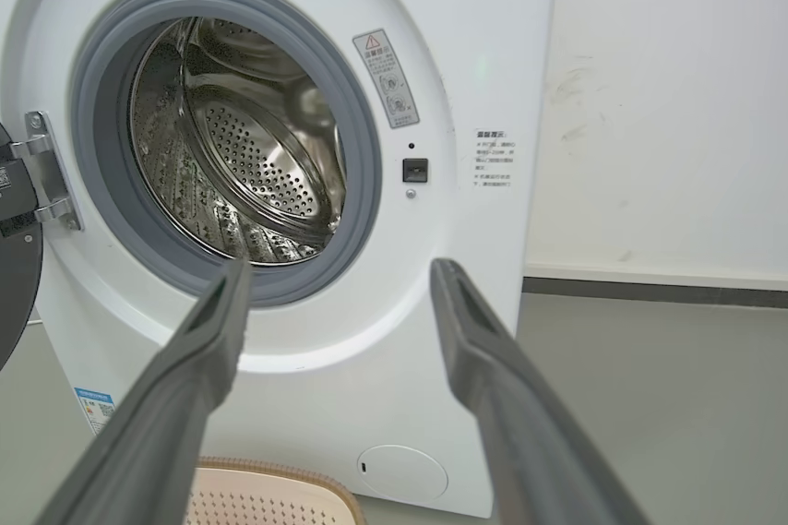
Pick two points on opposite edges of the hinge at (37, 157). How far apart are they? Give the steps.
Physical span ≈ 11.6 cm
Edges: (25, 120), (57, 220)
Span in pixels = √((57 − 25)² + (220 − 120)²) = 105 px
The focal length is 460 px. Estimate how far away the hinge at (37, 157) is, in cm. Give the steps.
Distance = focal length × physical span ÷ span in pixels = 460 × 11.6 ÷ 105 = 50.8 cm
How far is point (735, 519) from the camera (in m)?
0.568
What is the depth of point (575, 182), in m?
0.924
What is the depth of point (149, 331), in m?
0.584
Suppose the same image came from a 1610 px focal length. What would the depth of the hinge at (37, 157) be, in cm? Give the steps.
Distance = focal length × physical span ÷ span in pixels = 1610 × 11.6 ÷ 105 = 177.9 cm
